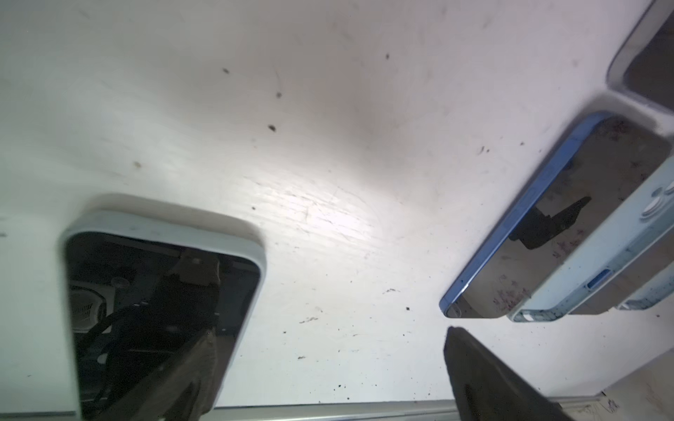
Which of the two, the spot at x=94, y=288 or the spot at x=492, y=238, is further from the camera?
The spot at x=492, y=238
I'm wondering how far the spot at x=492, y=238 is from the spot at x=331, y=32. (in meters)
0.140m
The spot at x=114, y=407 is how far from the camera in meters?
0.061m
